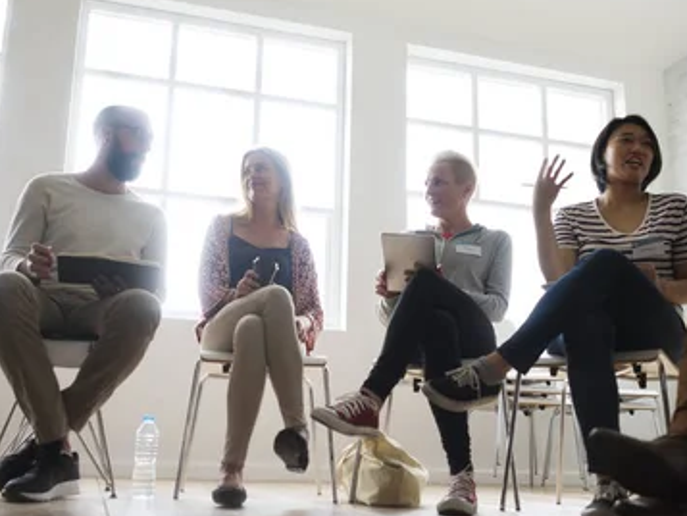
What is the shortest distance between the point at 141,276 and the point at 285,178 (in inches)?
28.6

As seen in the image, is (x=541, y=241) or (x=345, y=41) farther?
(x=345, y=41)

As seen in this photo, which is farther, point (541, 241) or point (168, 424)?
point (168, 424)

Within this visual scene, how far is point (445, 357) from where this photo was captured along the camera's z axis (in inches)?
74.6

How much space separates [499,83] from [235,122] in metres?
1.83

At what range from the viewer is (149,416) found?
3454 mm

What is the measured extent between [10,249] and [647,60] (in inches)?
176

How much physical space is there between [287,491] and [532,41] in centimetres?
348

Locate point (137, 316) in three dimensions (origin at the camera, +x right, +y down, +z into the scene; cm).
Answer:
(-53, 15, 188)

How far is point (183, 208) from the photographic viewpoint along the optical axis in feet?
13.5

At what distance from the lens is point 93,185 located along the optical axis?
223cm

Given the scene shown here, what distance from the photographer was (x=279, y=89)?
4.50 m

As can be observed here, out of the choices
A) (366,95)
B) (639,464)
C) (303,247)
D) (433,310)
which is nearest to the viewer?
(639,464)

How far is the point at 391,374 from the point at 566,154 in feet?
12.0

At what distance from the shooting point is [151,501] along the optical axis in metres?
1.85

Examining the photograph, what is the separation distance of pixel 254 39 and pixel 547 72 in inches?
76.7

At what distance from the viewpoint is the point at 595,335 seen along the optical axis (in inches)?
66.9

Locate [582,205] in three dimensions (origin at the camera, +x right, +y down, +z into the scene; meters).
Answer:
(0.69, -0.15, 2.16)

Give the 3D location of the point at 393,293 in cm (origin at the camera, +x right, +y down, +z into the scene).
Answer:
(14, 10, 207)

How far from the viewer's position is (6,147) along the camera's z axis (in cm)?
379

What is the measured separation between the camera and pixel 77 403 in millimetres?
1810

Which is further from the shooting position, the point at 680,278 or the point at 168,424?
the point at 168,424

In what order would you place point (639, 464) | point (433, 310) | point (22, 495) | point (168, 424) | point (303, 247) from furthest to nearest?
point (168, 424), point (303, 247), point (433, 310), point (22, 495), point (639, 464)
